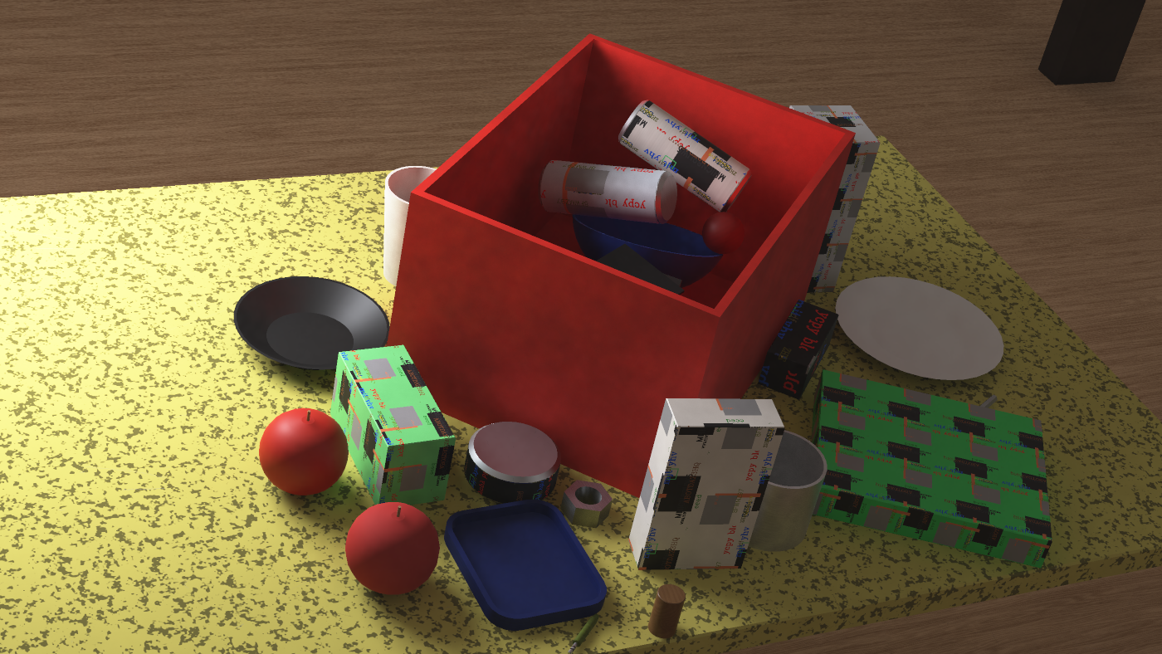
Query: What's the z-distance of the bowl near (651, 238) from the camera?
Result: 2.07 m
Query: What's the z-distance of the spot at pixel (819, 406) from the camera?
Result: 1.91 m
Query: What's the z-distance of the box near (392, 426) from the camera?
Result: 1.69 m
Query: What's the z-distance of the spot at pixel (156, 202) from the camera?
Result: 2.04 m
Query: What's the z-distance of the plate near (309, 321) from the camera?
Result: 1.91 m
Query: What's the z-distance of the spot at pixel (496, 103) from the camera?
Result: 3.74 m
